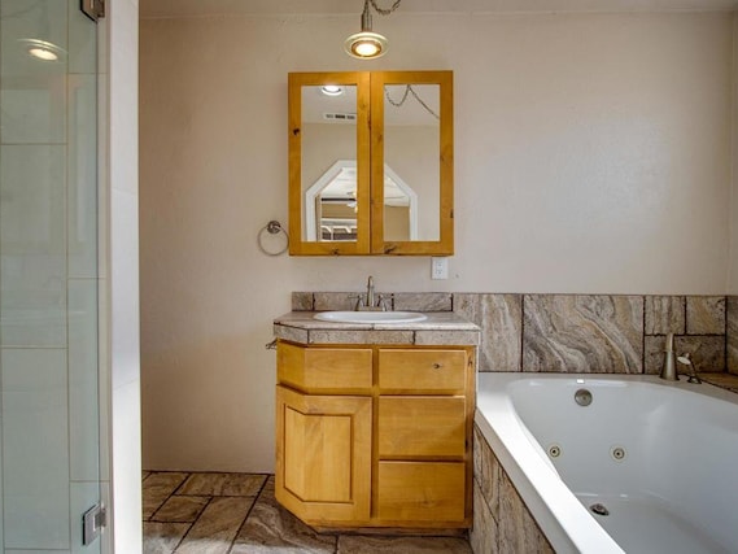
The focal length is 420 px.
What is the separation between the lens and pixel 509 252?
2133mm

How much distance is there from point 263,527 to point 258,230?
4.48 feet

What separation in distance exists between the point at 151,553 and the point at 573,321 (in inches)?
82.6

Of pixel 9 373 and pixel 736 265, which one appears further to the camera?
pixel 736 265

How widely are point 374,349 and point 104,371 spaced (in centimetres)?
90

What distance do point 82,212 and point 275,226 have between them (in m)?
1.11

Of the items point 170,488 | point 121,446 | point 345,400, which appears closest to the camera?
point 121,446

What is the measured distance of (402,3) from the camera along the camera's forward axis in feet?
6.74

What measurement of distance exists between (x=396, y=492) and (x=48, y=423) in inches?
46.3

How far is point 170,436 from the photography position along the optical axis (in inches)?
86.4

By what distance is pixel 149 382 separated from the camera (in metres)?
2.19

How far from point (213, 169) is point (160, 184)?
0.98 ft

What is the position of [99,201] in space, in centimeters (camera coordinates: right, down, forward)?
(-70, -19, 106)

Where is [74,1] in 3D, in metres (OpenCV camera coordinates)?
(-0.74, -0.69, 1.03)

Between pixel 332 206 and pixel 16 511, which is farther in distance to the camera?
pixel 332 206

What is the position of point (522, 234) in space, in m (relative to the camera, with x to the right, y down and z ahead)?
(0.77, -0.22, 2.13)

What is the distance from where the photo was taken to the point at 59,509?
1102 millimetres

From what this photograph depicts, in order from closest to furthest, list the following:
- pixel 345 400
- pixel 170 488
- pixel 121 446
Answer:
pixel 121 446
pixel 345 400
pixel 170 488

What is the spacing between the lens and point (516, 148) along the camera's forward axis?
2.12m

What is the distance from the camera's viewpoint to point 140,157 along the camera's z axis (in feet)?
7.12

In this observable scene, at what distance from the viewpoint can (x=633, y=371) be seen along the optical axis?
6.88ft

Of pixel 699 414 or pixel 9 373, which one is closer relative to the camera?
pixel 9 373

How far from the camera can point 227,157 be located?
7.08ft
